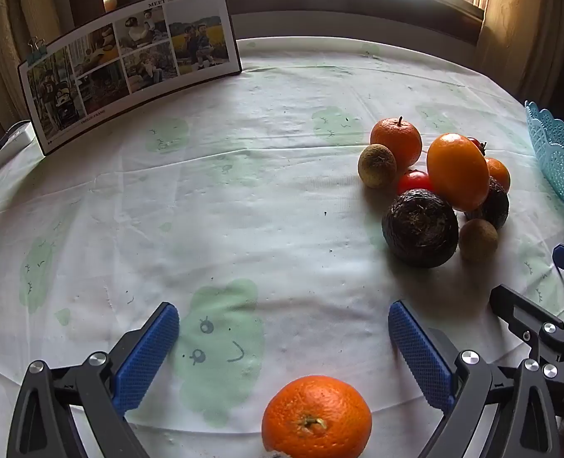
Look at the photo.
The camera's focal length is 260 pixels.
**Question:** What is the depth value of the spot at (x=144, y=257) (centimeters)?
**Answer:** 13.2

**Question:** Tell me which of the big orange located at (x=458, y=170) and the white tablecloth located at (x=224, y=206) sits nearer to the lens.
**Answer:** big orange

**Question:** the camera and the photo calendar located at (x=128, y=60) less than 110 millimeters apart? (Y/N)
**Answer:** N.

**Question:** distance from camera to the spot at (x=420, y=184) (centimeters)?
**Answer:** 13.3

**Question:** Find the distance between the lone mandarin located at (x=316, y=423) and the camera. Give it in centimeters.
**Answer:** 6.1

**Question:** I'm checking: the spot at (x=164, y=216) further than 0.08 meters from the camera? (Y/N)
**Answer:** Y.

